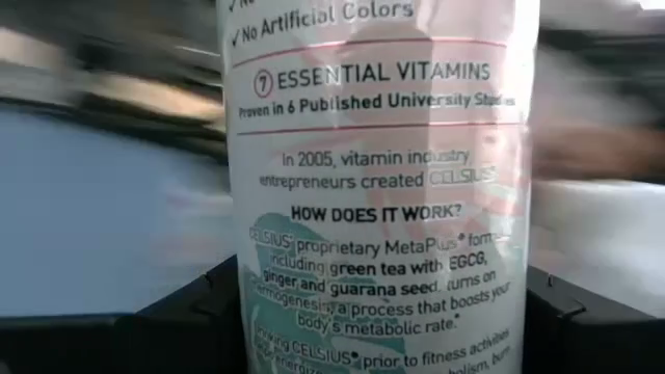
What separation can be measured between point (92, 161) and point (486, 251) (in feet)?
1.782

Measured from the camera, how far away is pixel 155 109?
54.2 cm

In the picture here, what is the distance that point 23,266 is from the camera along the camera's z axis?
327 millimetres

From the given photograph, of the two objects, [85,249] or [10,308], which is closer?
[10,308]

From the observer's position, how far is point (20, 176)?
1.267ft

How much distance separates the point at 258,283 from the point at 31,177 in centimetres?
48.1

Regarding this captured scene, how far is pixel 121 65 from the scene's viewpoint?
0.504 meters

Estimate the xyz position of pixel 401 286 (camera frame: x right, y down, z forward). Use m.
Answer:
(0.010, 0.015, 0.053)

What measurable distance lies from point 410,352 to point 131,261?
0.429m

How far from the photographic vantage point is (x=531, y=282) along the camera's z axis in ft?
0.231

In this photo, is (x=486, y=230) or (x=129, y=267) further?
(x=129, y=267)

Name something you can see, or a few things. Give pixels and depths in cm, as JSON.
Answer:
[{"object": "held can", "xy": [379, 187], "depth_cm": 5.2}]

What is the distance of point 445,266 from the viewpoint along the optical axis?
54 millimetres

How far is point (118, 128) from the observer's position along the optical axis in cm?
52.6

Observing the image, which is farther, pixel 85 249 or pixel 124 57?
pixel 124 57

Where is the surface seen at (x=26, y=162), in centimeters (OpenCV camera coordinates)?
(-37.3, -3.3, 40.1)

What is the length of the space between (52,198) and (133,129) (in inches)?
7.11

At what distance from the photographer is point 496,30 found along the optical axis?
52mm
